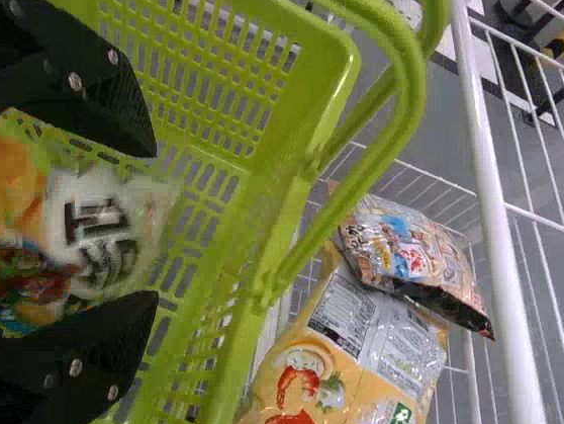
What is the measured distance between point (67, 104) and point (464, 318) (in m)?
0.420

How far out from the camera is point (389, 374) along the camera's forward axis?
1.171 feet

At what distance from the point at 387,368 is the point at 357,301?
0.224 ft

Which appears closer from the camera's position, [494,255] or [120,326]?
[120,326]

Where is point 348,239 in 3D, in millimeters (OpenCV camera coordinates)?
(67, 28, 400)

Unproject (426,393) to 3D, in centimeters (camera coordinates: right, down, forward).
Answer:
(13.8, 17.4, 37.0)

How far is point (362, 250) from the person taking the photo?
38.5 cm

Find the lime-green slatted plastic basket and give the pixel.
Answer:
(278, 175)

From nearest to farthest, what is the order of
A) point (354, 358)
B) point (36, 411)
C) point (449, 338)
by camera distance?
point (36, 411) < point (354, 358) < point (449, 338)

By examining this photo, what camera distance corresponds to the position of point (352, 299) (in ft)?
1.264

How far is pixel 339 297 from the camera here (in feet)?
1.246

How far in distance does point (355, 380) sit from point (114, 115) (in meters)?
0.295

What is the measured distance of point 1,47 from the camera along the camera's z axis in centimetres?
10.2

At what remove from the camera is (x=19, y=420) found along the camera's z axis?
0.318 ft

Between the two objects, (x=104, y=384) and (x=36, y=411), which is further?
(x=104, y=384)

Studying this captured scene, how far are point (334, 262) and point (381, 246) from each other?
0.167ft

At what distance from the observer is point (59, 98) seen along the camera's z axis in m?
0.117

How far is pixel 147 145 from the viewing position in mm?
160
